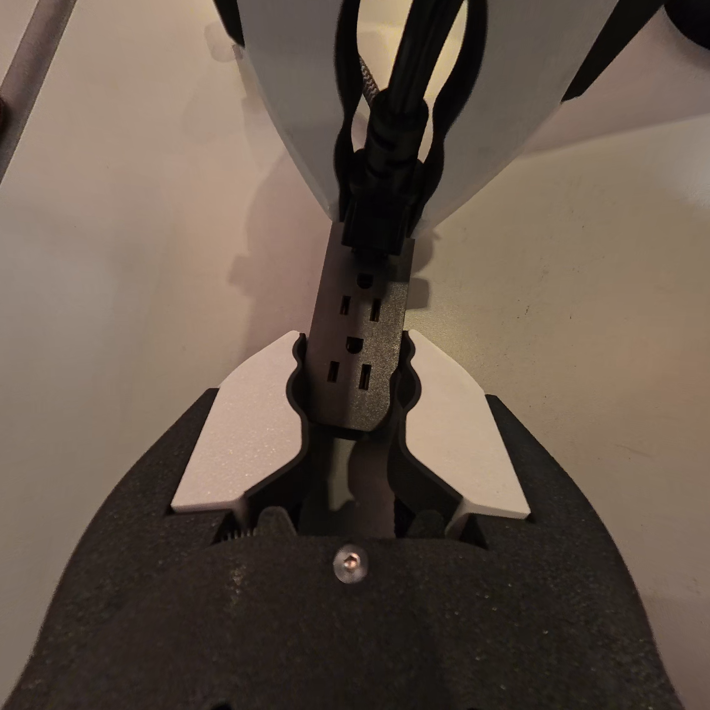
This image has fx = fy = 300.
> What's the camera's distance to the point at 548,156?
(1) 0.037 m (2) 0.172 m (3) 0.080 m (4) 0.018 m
(2)
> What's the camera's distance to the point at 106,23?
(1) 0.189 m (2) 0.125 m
(1)
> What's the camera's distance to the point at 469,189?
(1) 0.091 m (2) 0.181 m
(1)
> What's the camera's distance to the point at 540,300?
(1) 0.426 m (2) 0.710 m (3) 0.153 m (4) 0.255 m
(3)
